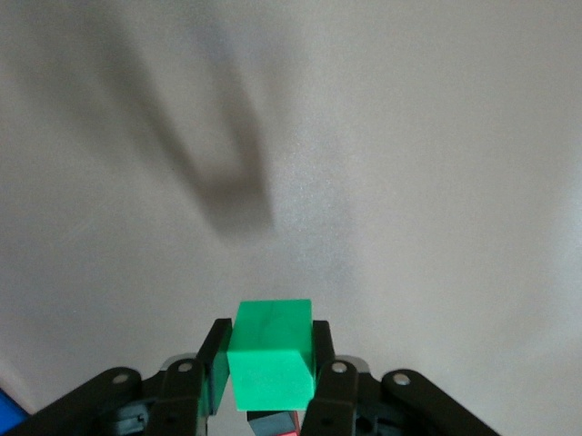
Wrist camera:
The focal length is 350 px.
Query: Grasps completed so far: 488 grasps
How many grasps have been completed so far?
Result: So far, 488 grasps have been completed.
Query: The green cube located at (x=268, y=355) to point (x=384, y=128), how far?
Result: 143 mm
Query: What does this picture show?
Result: A gripper is holding a green cube over a plain grey surface with a dark shadow on it.
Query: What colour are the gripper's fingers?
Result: Black
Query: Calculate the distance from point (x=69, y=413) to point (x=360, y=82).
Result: 185 mm
